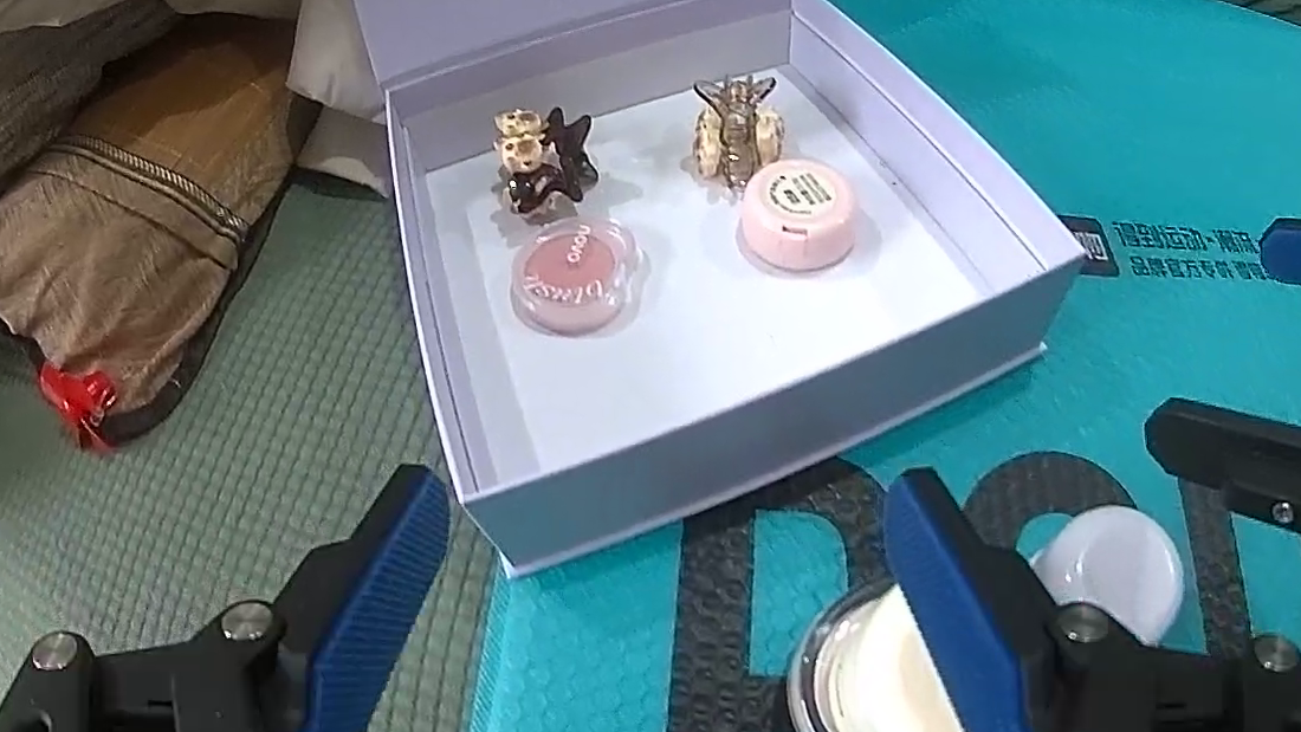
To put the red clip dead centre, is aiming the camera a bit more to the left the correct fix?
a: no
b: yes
b
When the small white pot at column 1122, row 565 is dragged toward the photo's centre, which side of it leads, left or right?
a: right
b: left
b
